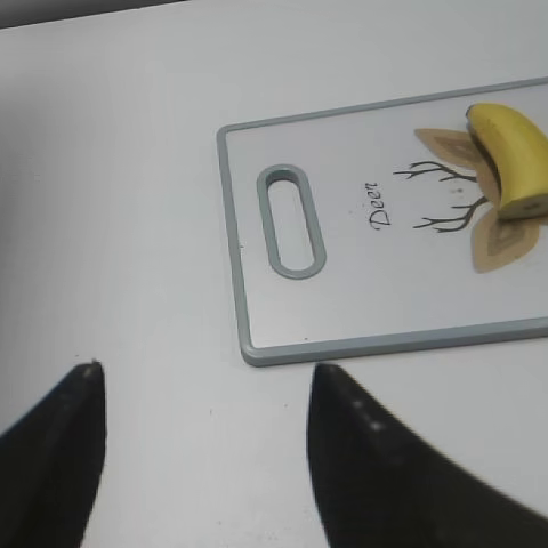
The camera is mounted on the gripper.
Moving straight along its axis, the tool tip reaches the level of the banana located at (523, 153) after 28.7 centimetres.
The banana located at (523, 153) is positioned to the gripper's right.
